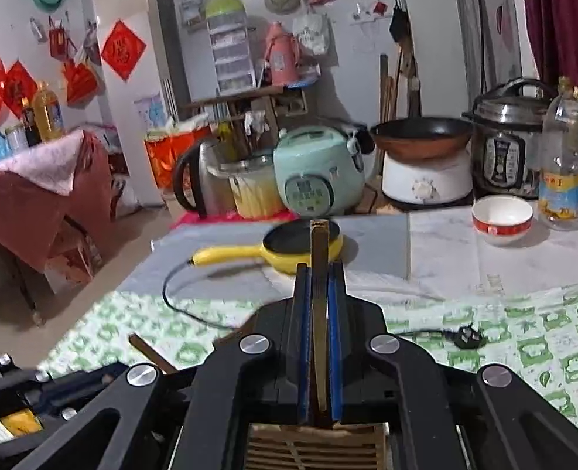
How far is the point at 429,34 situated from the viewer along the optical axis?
1744 millimetres

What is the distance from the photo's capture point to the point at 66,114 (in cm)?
237.7

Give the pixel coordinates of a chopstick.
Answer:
(317, 254)

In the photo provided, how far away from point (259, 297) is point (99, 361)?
0.295 metres

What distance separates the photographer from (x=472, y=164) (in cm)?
78.4

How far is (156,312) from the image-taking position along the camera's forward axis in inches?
23.93

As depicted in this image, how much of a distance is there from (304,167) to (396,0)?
1.717 m

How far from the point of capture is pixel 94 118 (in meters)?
2.615

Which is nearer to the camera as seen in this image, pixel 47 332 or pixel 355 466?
pixel 355 466

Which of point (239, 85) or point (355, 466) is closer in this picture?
point (355, 466)

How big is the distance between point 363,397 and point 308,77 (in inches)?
83.92

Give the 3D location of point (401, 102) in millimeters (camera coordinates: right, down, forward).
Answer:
(704, -821, 2076)

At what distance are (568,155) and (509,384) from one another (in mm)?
662

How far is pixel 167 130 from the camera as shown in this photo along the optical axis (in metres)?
1.872

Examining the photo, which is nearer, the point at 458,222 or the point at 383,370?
the point at 383,370

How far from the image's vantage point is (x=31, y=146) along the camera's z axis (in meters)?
1.442

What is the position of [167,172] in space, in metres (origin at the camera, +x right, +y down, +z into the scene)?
(-0.704, -0.343, 1.968)

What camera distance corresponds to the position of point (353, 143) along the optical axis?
814mm
